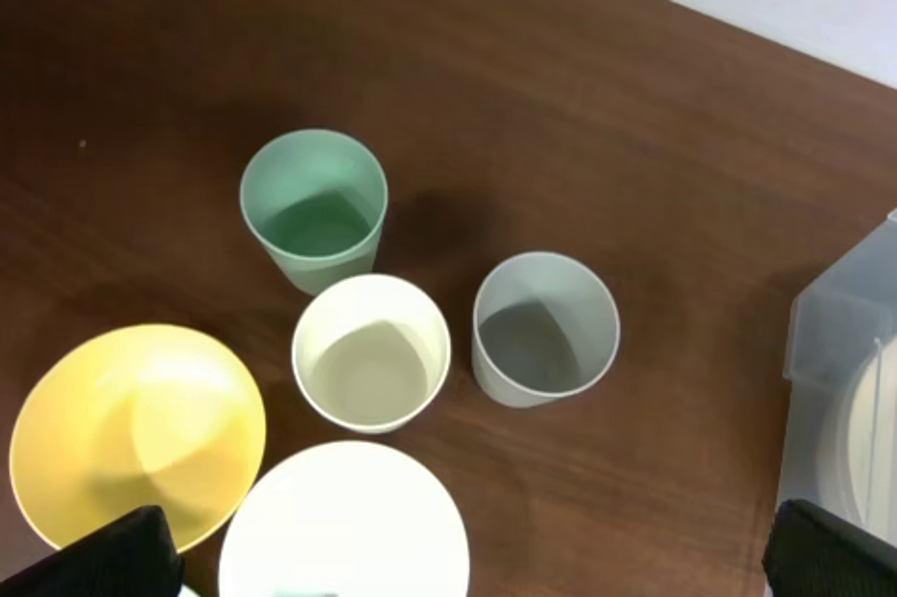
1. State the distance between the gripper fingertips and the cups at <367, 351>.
Around 0.286m, I'd say.
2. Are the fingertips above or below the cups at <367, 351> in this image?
The fingertips appear below the cups at <367, 351> in the image.
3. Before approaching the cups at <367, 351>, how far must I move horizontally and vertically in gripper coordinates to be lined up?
It's 0.067m left and 0.111m down in the gripper's frame.
